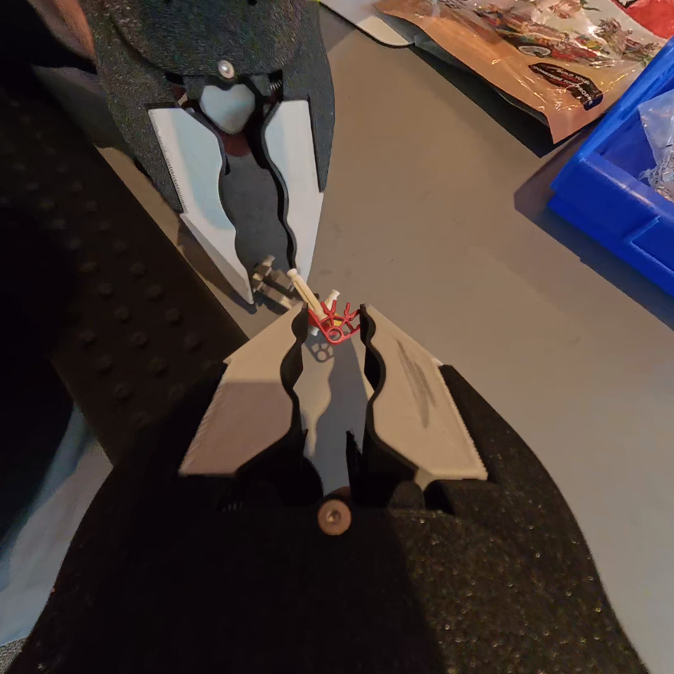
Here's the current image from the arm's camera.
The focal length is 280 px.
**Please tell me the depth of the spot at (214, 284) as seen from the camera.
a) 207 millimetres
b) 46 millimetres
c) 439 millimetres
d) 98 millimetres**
a

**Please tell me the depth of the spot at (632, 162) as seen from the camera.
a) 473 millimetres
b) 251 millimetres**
b

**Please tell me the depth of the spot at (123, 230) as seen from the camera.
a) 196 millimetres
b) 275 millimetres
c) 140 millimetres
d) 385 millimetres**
a

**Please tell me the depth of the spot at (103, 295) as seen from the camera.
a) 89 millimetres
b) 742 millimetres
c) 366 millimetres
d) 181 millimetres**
d

